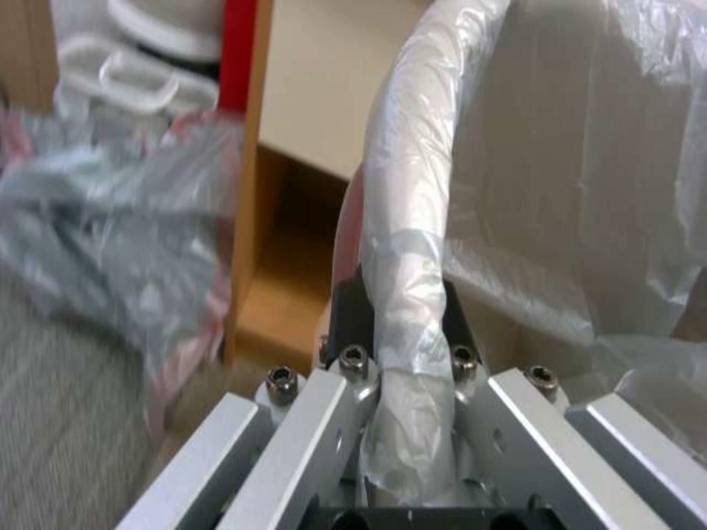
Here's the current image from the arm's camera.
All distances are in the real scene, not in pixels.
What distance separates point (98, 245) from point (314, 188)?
~37.9 cm
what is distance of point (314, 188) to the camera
~68.6 cm
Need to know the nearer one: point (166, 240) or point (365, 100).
point (365, 100)
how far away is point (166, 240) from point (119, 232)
~4.7 cm
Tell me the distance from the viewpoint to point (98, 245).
~37.3 cm
